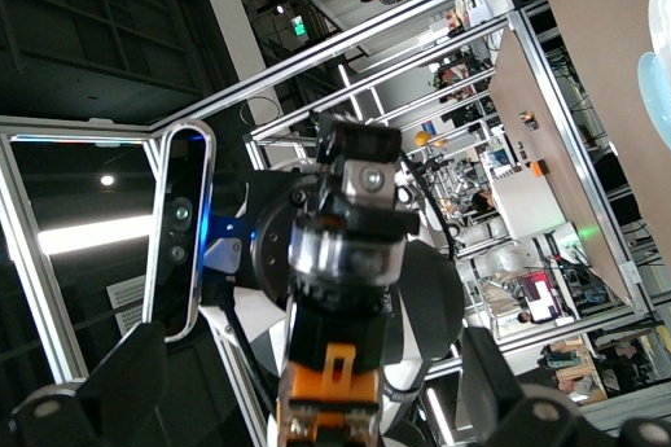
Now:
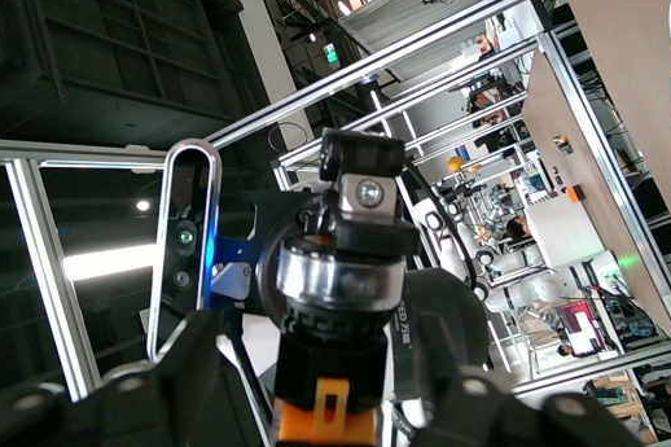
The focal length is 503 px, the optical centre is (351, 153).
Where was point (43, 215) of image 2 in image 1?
[16, 191]
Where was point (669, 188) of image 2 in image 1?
[629, 162]
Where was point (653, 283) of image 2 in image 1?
[610, 252]
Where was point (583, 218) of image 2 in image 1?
[546, 191]
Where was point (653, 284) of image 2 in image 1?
[610, 253]
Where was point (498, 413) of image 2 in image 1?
on the gripper
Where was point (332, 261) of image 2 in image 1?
moved
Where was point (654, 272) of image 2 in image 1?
[612, 242]
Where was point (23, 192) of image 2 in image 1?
out of view
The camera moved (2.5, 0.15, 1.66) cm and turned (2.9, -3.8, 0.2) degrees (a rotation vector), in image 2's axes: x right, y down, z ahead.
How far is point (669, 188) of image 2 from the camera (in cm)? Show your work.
Same point in image 1: (629, 162)
Lens distortion: small
Corrected for the turn = (629, 162) rotated by (-2.9, 3.8, -0.2) degrees = (675, 187)
Shift in x = 675 − 669 = 6 px, too small to triangulate
Depth by eye ≈ 106.8 cm
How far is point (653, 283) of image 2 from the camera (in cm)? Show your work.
Same point in image 1: (610, 252)
Lens distortion: small
Corrected for the turn = (610, 252) rotated by (-2.9, 3.8, -0.2) degrees = (658, 282)
Shift in x = 658 − 653 = 5 px, too small to triangulate
Depth by eye ≈ 180.6 cm
